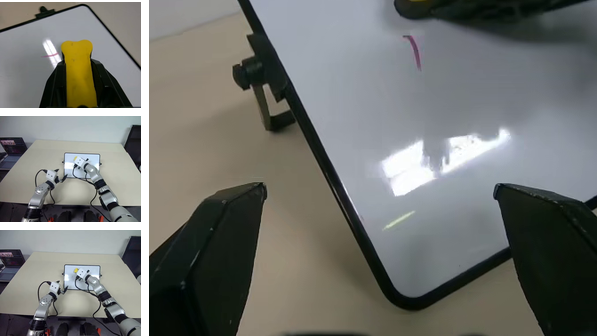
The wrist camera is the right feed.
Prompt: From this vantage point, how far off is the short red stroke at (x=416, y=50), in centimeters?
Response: 17.4 centimeters.

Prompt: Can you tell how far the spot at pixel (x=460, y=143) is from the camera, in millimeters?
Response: 162 millimeters.

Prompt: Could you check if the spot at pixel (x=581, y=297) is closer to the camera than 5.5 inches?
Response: Yes.

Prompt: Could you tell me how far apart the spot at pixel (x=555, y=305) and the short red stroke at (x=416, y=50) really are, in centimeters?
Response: 13.1 centimeters.

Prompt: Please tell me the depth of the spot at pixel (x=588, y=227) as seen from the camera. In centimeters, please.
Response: 7.3 centimeters.

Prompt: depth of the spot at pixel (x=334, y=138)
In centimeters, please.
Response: 15.5 centimeters.

